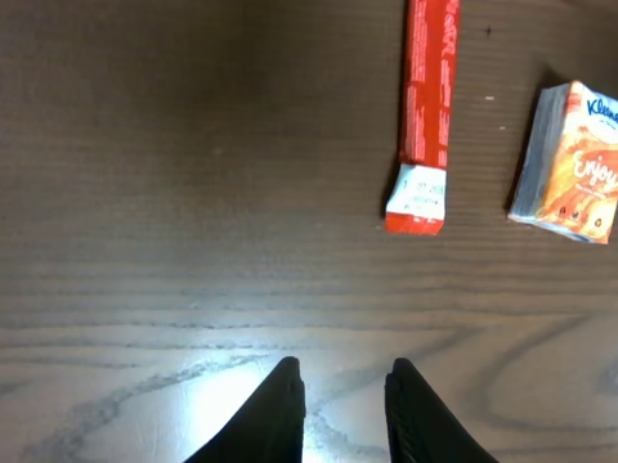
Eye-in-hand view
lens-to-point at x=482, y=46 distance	21.6 centimeters
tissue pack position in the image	x=578, y=162
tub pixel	not in frame
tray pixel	no tray in view
